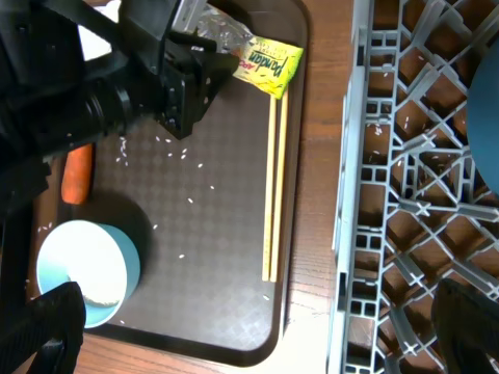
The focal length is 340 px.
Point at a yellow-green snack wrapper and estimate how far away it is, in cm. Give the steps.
Position in the image: (269, 57)
Endpoints: (244, 50), (294, 75)
Apparent size = sqrt((294 - 244)^2 + (75 - 50)^2) = 56 px
Physical size ≈ 6.3 cm
Depth = focal length * physical size / apparent size = 340 * 6.3 / 56 = 38.2 cm
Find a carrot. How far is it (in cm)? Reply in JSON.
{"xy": [75, 186], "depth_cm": 40.2}
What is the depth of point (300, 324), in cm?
36.4
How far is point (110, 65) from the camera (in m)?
0.253
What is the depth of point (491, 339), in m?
0.066
